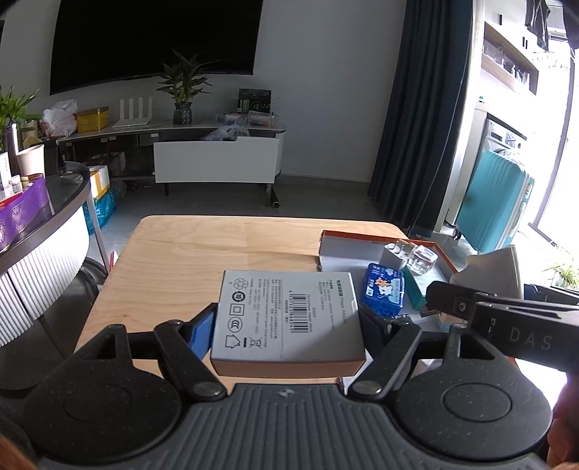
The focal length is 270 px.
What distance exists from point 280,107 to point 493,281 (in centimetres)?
156.0

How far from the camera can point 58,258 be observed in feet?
1.423

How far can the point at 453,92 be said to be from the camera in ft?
3.058

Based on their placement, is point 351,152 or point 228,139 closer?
point 228,139

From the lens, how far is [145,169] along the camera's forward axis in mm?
1331

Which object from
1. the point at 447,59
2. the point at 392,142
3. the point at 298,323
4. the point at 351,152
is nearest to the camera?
the point at 298,323

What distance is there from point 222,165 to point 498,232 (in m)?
1.424

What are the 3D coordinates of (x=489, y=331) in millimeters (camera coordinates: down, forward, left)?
(38, 95, -92)

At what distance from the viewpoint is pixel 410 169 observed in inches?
51.14

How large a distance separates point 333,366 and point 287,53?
5.336 feet

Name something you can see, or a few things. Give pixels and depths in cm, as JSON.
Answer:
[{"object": "flat grey power-adapter box", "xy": [287, 318], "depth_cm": 12.9}, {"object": "blue packet", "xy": [384, 285], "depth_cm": 35.3}, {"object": "wooden table", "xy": [203, 253], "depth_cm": 42.3}]

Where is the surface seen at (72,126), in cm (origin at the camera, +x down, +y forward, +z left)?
(-67.6, 102.1, 119.6)

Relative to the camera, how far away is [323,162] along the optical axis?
5.491 feet

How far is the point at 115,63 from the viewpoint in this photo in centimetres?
101.9

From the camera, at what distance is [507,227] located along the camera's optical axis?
106.5cm

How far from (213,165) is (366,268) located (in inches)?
38.21

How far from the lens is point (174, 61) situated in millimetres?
1092

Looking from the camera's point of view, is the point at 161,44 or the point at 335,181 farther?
the point at 335,181
